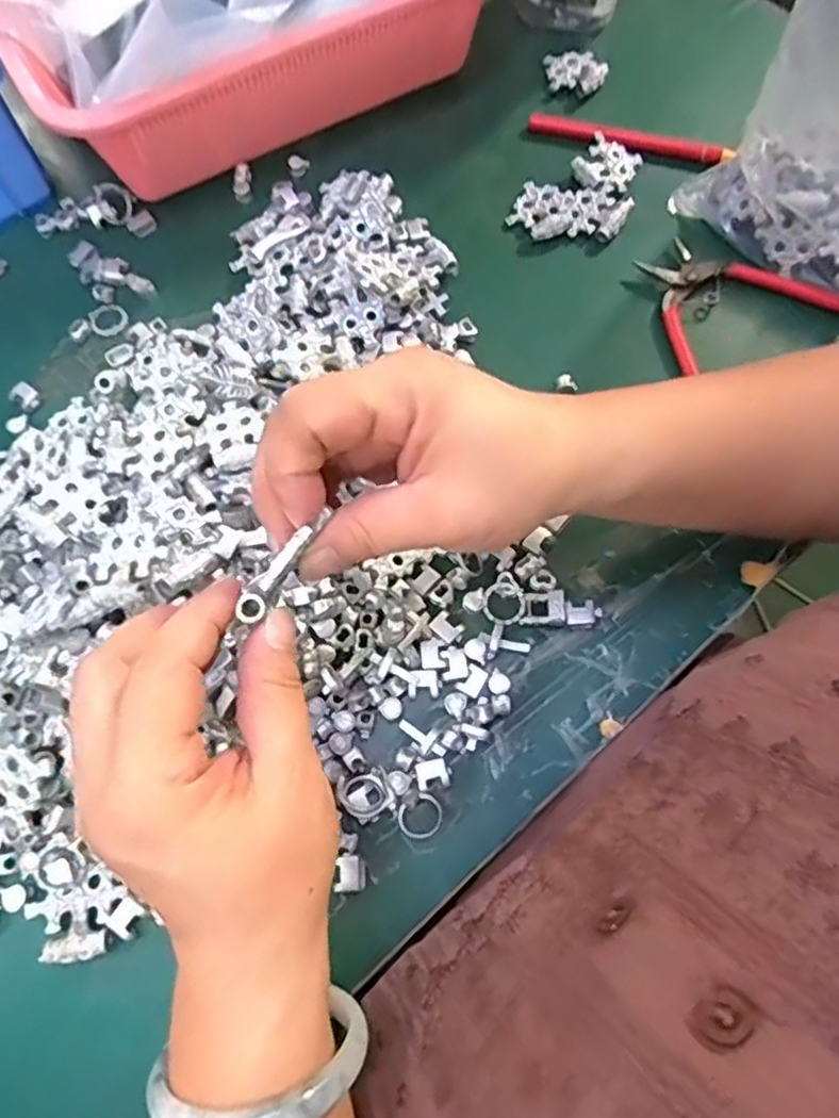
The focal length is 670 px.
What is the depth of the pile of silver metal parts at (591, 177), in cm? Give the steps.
Edge pixels: (512, 203), (634, 203)
Physical size ≈ 7.7 cm
Size in the image = 634 - 512 = 122 px
Depth = focal length * physical size / size in the image = 670 * 7.7 / 122 = 42.3 cm
